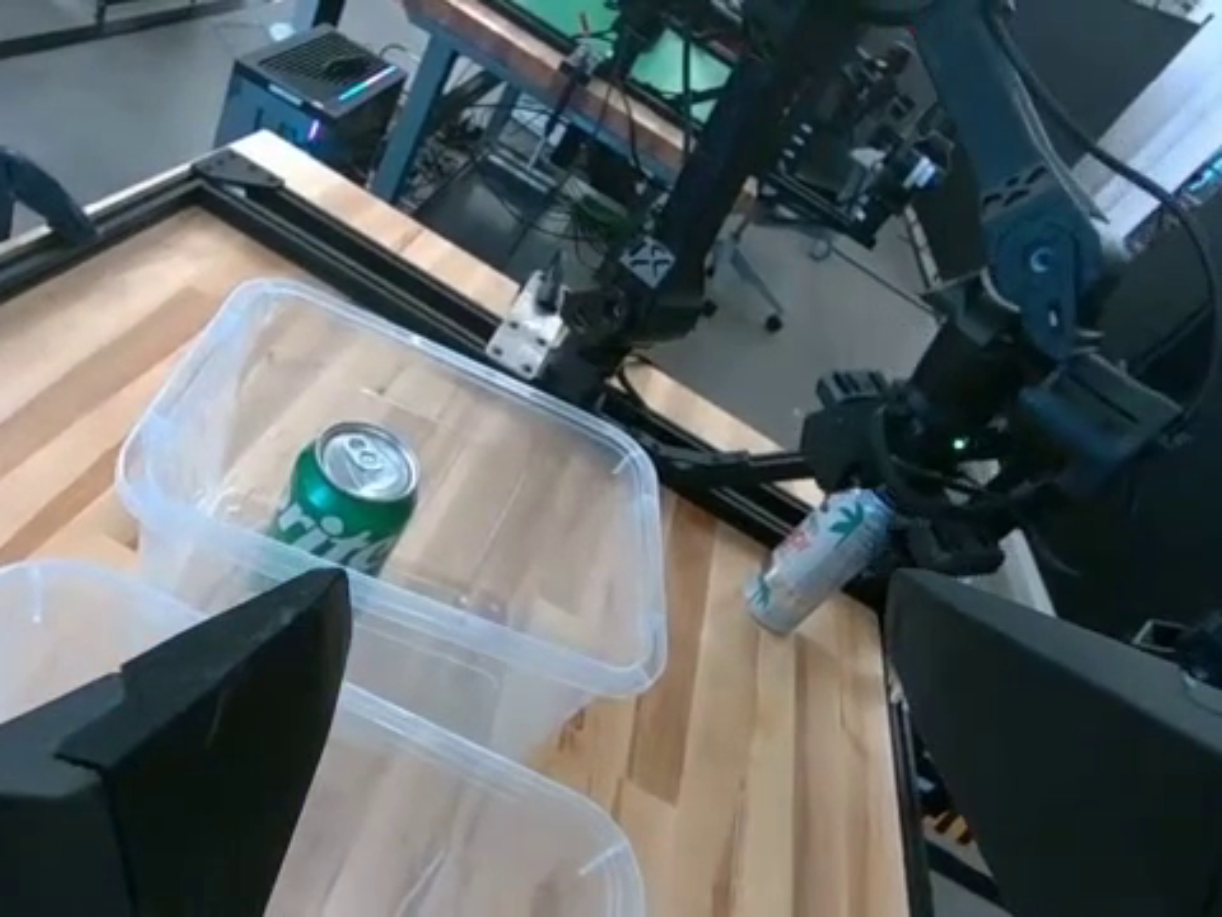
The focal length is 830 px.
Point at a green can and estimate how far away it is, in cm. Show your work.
Pixel: (355, 475)
Edge pixels: (292, 468), (411, 516)
Apparent size = √((411 - 292)² + (516 - 468)²) = 128 px
Physical size ≈ 6.4 cm
Depth = focal length · physical size / apparent size = 830 · 6.4 / 128 = 41.5 cm
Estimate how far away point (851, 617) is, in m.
0.758
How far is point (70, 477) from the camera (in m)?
0.477
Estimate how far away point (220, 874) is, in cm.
7.4
